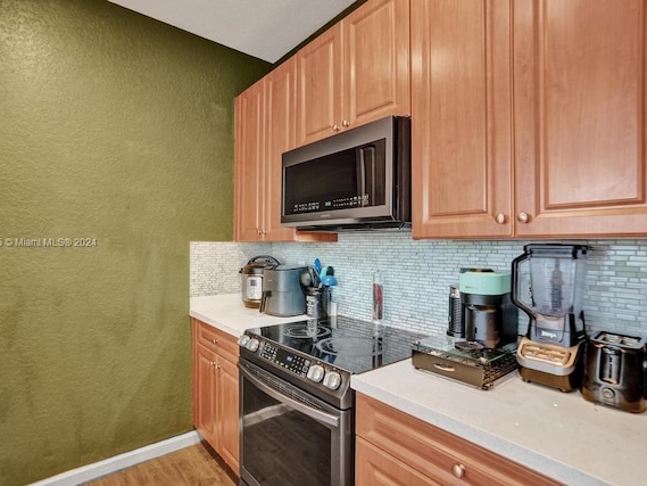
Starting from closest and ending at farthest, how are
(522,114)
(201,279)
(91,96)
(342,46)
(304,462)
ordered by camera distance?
(522,114), (304,462), (342,46), (91,96), (201,279)

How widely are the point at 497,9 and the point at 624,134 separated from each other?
1.81 feet

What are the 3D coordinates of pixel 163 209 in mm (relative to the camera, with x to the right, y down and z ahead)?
(-1012, -208, 2251)

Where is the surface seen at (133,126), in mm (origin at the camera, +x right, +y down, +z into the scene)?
(-1141, -696, 2137)

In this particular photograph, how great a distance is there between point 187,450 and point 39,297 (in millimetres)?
1290

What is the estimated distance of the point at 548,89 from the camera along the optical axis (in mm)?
1032

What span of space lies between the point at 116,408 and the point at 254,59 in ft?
8.14

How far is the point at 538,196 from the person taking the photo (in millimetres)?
1061

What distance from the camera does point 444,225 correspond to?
1.28 m

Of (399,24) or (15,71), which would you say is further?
(15,71)

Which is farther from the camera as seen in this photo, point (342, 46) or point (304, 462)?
point (342, 46)

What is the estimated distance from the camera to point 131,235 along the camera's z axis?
2.13 m

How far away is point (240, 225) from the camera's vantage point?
8.14ft

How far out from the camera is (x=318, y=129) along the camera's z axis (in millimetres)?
1800

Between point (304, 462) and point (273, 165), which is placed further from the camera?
point (273, 165)

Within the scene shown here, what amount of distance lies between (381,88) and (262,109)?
982 millimetres

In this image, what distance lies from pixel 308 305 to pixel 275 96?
4.05ft

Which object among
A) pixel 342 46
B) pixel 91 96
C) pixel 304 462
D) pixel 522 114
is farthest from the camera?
pixel 91 96

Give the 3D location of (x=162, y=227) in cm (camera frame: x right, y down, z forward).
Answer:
(-102, -10, 225)

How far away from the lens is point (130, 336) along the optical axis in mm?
2137

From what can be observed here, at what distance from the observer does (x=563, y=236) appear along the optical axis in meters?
1.02

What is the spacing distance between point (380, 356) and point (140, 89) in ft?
6.74

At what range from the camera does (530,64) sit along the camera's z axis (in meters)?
1.07
